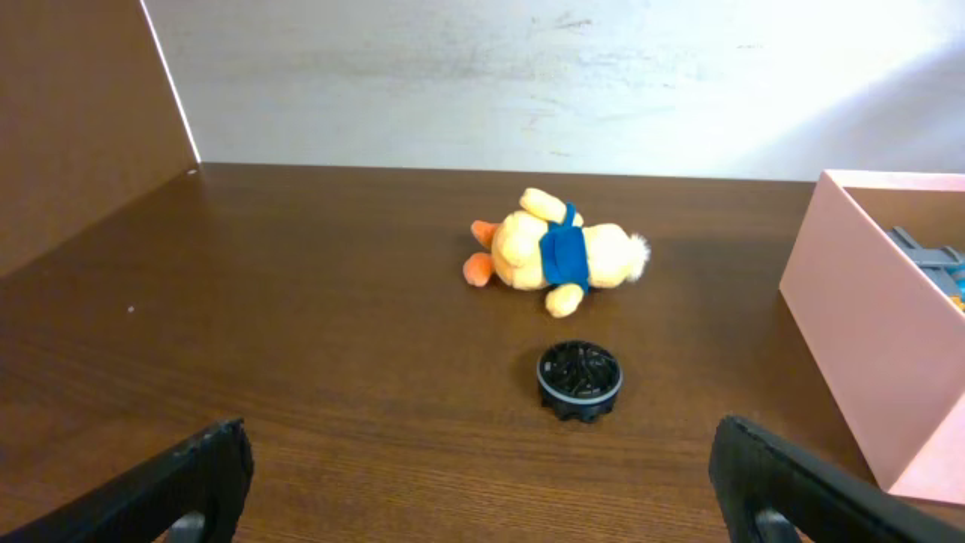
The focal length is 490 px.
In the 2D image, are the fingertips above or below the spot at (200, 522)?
above

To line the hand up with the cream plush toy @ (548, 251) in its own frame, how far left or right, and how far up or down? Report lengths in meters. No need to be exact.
right by 0.05 / down by 0.08

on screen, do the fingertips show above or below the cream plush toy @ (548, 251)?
below

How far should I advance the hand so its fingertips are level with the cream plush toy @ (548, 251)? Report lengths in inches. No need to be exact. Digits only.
11

